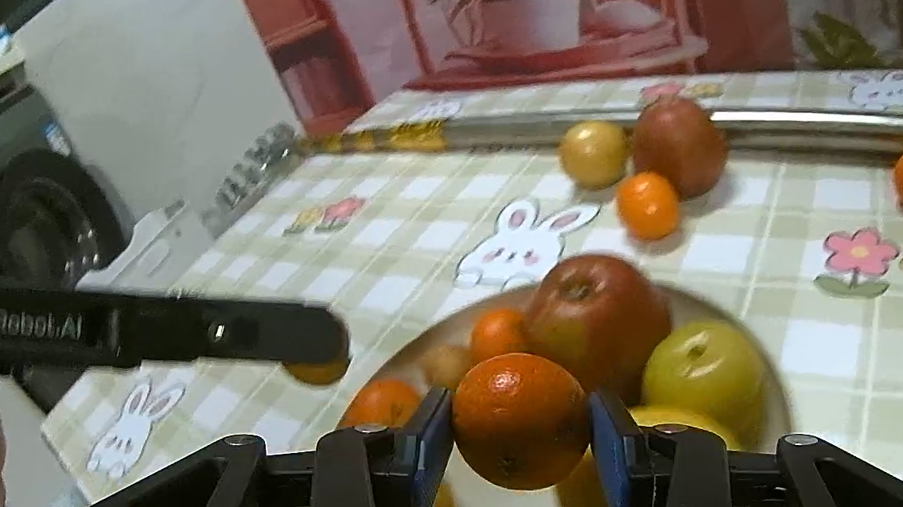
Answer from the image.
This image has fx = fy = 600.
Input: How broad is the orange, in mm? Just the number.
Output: 29
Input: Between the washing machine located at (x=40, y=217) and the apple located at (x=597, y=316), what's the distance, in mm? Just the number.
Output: 1637
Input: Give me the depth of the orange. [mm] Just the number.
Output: 117
